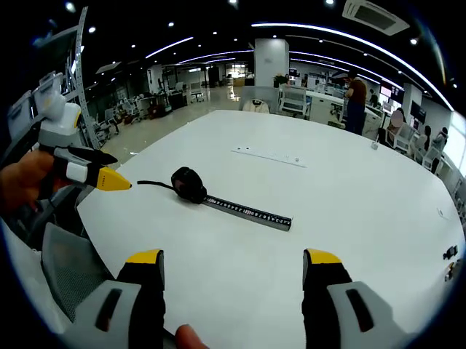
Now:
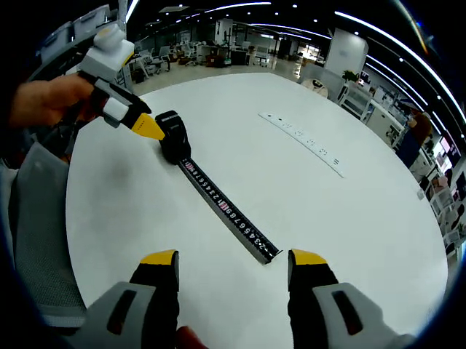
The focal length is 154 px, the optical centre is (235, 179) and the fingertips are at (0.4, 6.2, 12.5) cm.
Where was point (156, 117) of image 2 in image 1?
[173, 174]
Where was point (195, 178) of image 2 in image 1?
[221, 206]
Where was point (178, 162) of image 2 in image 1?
[201, 201]
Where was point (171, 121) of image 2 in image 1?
[188, 174]
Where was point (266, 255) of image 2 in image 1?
[286, 224]
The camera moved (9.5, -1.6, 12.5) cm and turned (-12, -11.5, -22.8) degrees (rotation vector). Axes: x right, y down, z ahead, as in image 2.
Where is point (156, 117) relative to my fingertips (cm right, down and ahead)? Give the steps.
In image 1: (173, 174)
Lens distortion: too large to triangulate
Depth ≈ 24.0 cm
Right of the camera ≈ -14.4 cm
Down from the camera ≈ -11.4 cm
From the fingertips = (right, down, depth) − fingertips = (-14.4, -11.4, 24.0) − (0.4, 6.2, 12.5) = (-14.8, -17.6, 11.5) cm
Would closing now pinch that exact spot? no
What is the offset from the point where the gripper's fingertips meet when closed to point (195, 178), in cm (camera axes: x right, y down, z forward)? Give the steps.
In image 1: (221, 206)
Lens distortion: small
Without the rotation = (221, 206) rotated by (12, 11.5, 22.8) degrees = (248, 173)
Parallax in x = 248 − 195 = 53 px
Pixels from centre = 248 − 235 = 13 px
Depth = (focal length × move right − pixels from centre × move ahead) ÷ parallax = (154 × 9.5 − 13 × 12.5) ÷ 53 = (1463 − 162.5) ÷ 53 = 1300.5 ÷ 53 = 24.5 cm
Right of the camera = (x − centre x) × depth ÷ focal length = (195 − 235) × 24.5 ÷ 154 = -6.4 cm
Down from the camera = (y − centre y) × depth ÷ focal length = (178 − 179) × 24.5 ÷ 154 = -0.2 cm
From the fingertips = (right, down, depth) − fingertips = (-6.4, -0.2, 24.5) − (0.4, 6.2, 12.5) = (-6.8, -6.4, 12.0) cm
Would closing now pinch that exact spot? no
